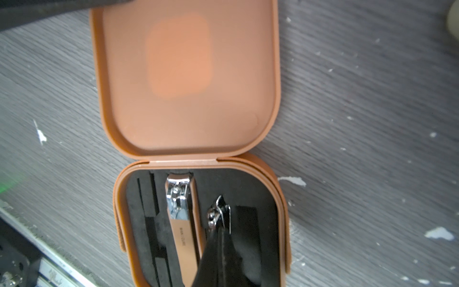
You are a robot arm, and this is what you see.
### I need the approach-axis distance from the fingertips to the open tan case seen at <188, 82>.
Still 3 centimeters.

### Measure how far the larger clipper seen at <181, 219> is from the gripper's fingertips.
Something like 3 centimeters.

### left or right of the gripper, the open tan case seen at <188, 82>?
The answer is left.

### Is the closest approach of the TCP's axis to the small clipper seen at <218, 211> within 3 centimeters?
Yes.

